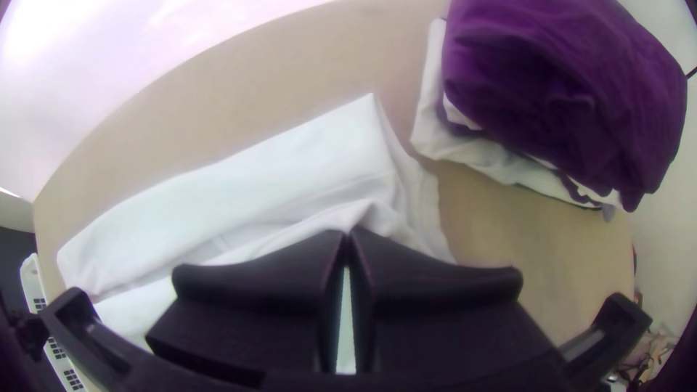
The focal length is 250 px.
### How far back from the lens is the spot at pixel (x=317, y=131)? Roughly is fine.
roughly 21 centimeters

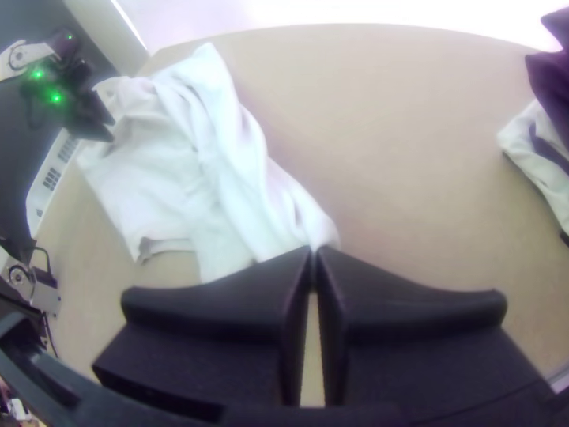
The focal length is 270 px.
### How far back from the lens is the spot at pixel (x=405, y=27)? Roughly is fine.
roughly 32 centimeters

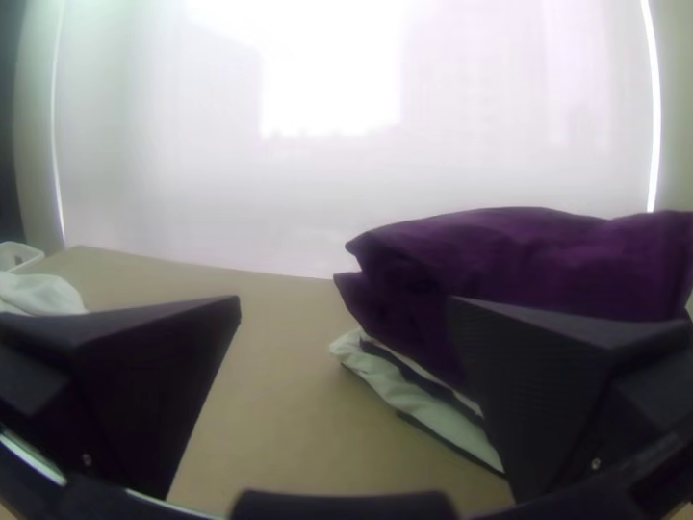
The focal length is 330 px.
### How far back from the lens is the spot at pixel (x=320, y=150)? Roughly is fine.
roughly 66 centimeters

